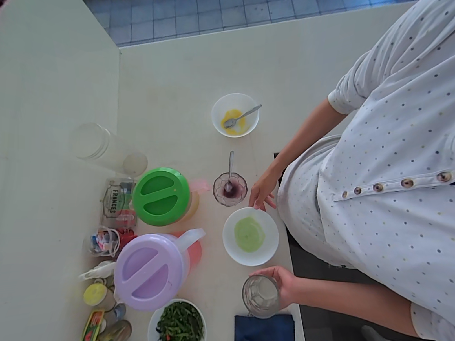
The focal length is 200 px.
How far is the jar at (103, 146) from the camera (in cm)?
54.8
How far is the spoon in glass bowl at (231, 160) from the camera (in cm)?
57.6
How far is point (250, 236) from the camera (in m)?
0.520
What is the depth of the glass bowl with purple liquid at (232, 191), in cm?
57.8
